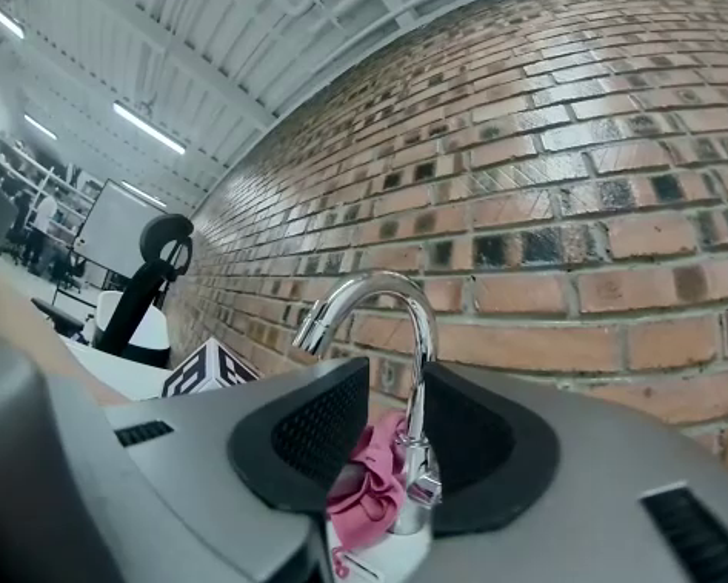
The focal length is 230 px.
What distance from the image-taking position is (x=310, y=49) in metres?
1.212

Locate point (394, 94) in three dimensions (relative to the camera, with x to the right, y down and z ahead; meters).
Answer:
(0.078, -0.614, 0.563)

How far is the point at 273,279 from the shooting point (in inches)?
25.61

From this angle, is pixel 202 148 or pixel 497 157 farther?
pixel 202 148

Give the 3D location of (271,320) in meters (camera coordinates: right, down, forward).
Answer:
(-0.234, 0.077, 0.591)

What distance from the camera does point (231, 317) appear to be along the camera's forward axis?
0.785m

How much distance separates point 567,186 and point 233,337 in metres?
0.908

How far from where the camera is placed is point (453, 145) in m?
0.361

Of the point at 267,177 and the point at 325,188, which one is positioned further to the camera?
the point at 267,177

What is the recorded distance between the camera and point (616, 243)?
168 millimetres

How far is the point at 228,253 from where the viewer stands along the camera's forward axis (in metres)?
1.052

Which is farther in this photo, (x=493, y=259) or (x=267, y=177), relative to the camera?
(x=267, y=177)

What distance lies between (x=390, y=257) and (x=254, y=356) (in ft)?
1.502

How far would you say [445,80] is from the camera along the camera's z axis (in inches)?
17.02

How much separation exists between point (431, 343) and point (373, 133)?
60.1 centimetres

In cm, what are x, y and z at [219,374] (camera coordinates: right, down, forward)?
(-9.4, 5.6, 14.2)

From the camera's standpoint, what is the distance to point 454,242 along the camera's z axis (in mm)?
316

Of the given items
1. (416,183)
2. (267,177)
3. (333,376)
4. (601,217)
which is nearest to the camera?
(333,376)

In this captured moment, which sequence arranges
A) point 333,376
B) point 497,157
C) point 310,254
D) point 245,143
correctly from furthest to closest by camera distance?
point 245,143
point 310,254
point 497,157
point 333,376

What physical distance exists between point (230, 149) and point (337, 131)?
2.709m

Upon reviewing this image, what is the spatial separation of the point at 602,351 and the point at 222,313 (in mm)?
1051

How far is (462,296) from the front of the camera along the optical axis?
11.44 inches

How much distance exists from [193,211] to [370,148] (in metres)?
4.954
